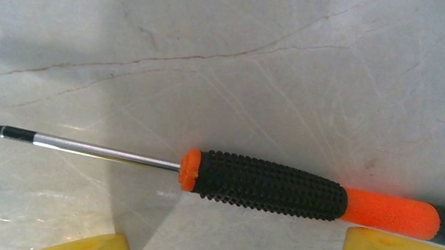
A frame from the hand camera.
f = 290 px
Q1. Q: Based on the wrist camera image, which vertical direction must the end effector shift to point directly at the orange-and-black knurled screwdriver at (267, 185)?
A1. Up.

